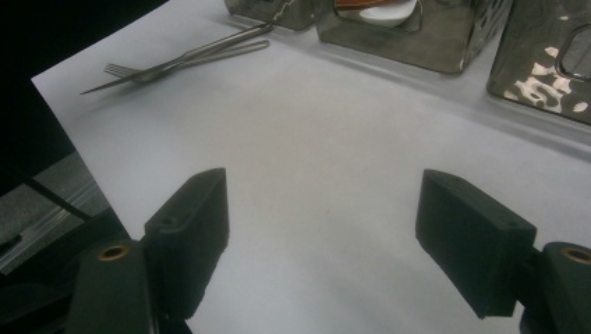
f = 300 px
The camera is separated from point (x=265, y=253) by 7 inches.
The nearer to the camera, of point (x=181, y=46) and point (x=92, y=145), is point (x=92, y=145).
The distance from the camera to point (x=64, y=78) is 16 inches.
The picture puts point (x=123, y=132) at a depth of 12 inches.
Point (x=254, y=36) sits 14 inches from the camera.
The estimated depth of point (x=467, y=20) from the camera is 8 inches.
